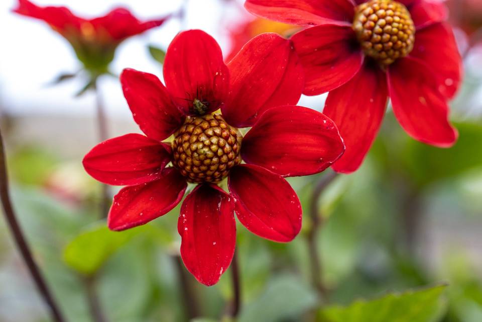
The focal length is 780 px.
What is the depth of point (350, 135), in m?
0.260
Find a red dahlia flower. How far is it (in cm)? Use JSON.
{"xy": [216, 147], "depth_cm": 25.3}
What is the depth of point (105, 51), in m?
0.314
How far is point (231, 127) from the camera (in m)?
0.262
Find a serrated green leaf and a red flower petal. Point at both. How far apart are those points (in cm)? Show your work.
Serrated green leaf: pixel (95, 248), depth ≈ 32.9 cm
Red flower petal: pixel (357, 114), depth ≈ 26.3 cm
Offset in the image plane ≈ 11.3 cm
Depth offset = 32.9 - 26.3 = 6.6 cm
Straight-line distance = sqrt(offset in the image plane^2 + depth offset^2) = sqrt(11.3^2 + 6.6^2) = 13.1 cm
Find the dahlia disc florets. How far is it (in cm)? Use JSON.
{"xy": [206, 148], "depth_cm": 25.1}
